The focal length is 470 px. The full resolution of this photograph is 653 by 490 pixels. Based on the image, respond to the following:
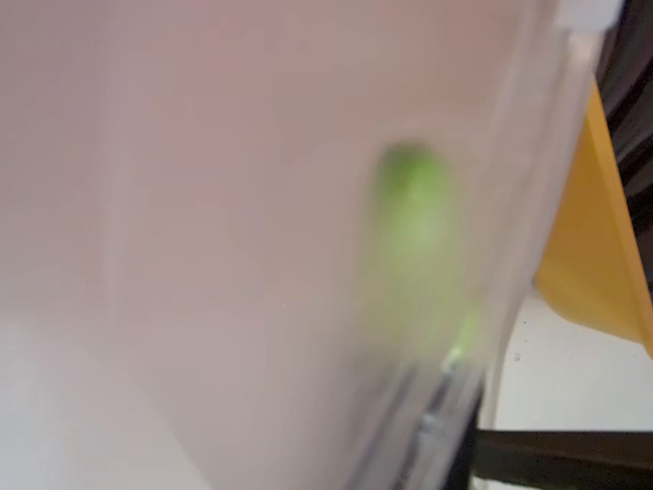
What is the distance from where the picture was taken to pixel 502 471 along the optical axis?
0.392ft

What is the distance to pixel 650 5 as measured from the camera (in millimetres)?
273

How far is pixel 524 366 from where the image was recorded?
298mm

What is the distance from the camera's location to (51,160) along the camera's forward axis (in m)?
0.154

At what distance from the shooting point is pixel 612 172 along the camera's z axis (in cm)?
21.3

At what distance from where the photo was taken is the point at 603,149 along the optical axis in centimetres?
20.9

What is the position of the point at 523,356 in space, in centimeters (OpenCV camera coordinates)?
(11.6, 6.4, 29.7)

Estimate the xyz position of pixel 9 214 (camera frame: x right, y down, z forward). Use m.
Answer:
(-0.106, -0.010, 0.148)

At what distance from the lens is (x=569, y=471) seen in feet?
0.386

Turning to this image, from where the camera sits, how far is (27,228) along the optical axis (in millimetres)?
150

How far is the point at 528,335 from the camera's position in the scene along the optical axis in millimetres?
298
